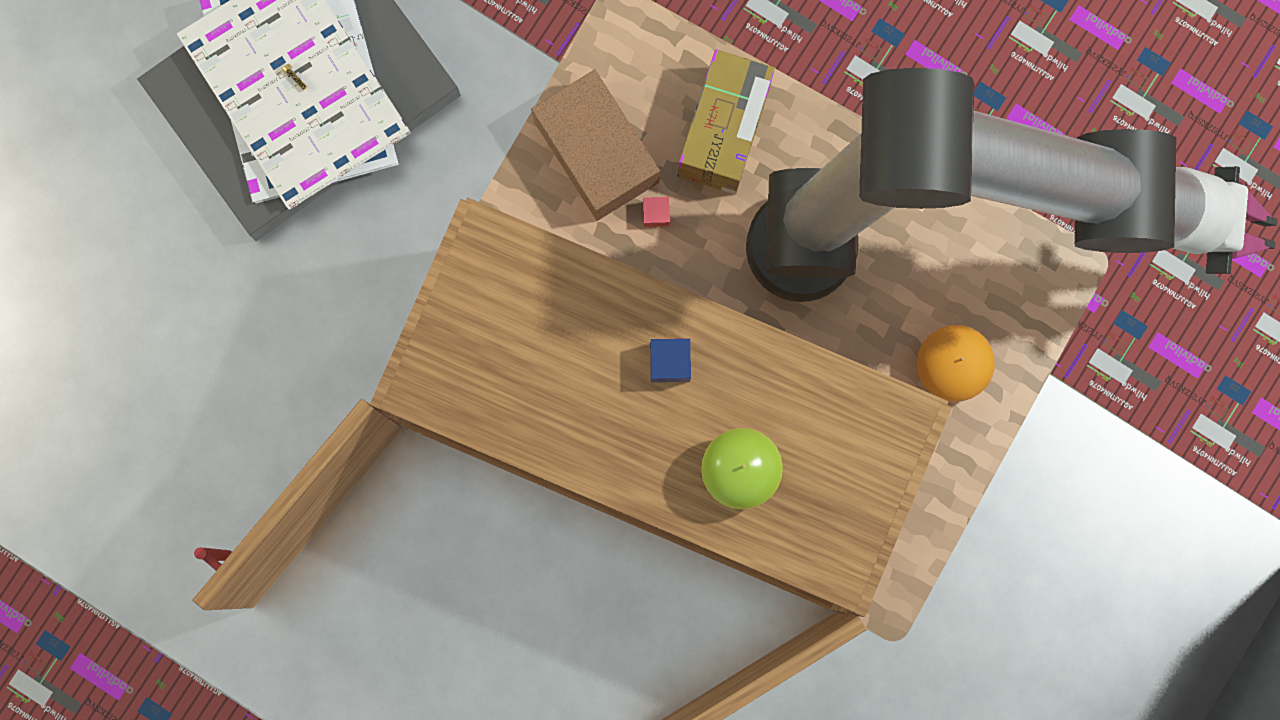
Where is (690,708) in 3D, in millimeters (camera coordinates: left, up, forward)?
(-47, -324, 2059)

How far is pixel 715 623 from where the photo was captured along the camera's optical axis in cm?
216.9

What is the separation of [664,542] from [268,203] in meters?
0.511

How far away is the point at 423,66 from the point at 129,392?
434mm

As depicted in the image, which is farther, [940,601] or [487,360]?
[940,601]

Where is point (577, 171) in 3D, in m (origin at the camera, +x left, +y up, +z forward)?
(0.061, 0.183, 2.150)

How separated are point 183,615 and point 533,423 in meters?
0.467

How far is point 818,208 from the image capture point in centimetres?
188.9

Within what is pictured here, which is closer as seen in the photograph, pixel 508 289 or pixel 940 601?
pixel 508 289

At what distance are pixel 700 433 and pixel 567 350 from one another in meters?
0.137

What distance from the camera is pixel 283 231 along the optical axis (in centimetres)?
220.8

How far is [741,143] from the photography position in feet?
7.022

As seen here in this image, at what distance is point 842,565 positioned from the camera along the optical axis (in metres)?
1.923

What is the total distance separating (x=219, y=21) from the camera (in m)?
2.168

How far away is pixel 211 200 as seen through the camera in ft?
7.255

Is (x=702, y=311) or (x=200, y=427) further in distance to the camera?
(x=200, y=427)

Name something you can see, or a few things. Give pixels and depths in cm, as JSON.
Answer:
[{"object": "book", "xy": [278, 107], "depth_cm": 215.9}, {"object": "box", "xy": [725, 121], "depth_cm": 214.3}]

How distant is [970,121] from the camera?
1648 mm
